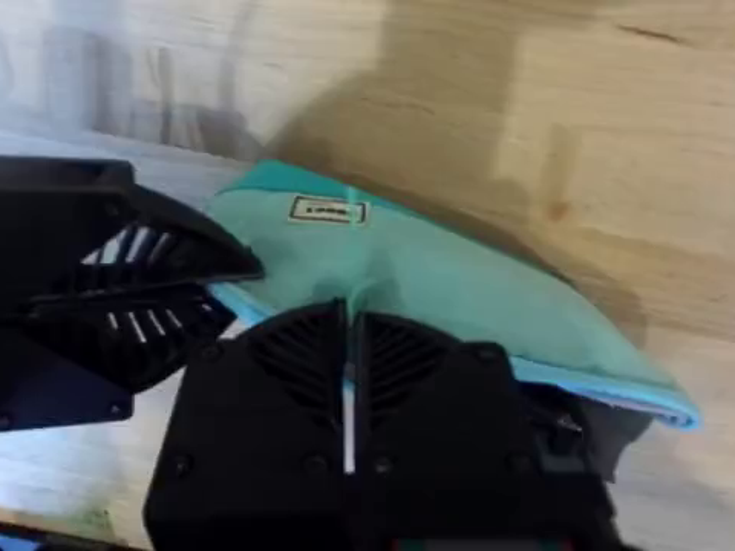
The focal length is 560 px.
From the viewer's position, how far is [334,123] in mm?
267

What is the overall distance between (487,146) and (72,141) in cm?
20.5

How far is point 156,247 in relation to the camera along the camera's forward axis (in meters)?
0.187

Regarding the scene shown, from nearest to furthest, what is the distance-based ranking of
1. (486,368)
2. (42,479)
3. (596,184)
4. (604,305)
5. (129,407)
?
1. (486,368)
2. (129,407)
3. (596,184)
4. (604,305)
5. (42,479)

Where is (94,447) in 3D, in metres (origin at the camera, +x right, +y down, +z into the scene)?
(-0.175, 0.111, 0.353)

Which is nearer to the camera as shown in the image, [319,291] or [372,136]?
[319,291]

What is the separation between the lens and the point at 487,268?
220 millimetres

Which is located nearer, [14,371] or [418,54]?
[14,371]

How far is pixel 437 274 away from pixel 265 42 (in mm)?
135

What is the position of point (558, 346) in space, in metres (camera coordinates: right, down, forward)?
(0.070, 0.026, 0.211)

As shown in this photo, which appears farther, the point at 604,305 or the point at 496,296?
the point at 604,305

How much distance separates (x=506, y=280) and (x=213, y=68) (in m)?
0.165

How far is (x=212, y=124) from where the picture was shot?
0.269 m

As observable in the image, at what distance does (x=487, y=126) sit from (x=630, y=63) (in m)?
0.066

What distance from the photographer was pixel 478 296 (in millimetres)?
210

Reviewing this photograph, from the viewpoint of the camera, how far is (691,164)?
10.62 inches

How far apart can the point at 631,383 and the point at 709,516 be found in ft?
0.685

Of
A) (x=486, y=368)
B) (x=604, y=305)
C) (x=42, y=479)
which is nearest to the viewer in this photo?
(x=486, y=368)

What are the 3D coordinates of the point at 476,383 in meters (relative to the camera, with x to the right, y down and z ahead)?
(0.029, 0.029, 0.152)

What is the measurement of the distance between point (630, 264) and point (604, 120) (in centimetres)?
7.6

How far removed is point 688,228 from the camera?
0.283m

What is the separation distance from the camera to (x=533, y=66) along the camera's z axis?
10.00 inches

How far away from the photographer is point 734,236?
284 millimetres
